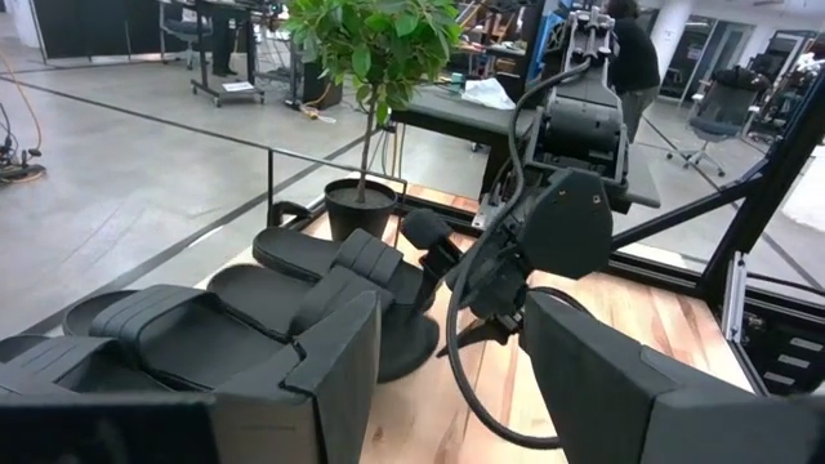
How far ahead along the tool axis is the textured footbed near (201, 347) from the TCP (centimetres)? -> 25.6
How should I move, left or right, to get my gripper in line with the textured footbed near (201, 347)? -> left
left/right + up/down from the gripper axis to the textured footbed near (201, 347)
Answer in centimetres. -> left: 22.6, then down: 19.2
